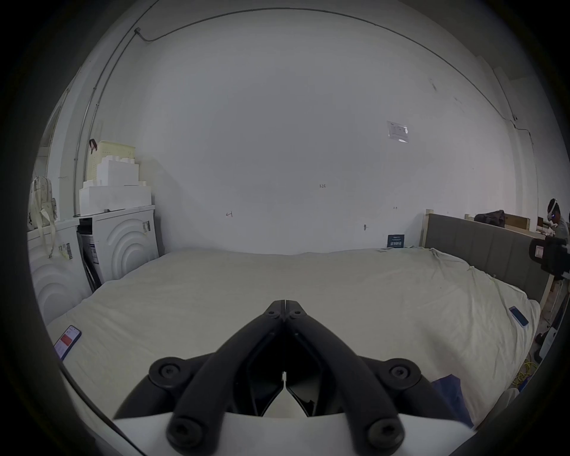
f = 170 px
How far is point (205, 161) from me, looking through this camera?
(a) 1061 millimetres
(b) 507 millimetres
(a) 1061 millimetres
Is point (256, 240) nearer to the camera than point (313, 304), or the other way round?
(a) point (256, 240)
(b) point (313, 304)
(b) point (313, 304)
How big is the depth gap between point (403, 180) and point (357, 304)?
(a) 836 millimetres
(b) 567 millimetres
(b) 567 millimetres
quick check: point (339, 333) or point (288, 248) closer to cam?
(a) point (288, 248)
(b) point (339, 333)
(b) point (339, 333)
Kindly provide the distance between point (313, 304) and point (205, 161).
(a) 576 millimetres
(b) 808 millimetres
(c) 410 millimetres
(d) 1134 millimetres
(d) 1134 millimetres
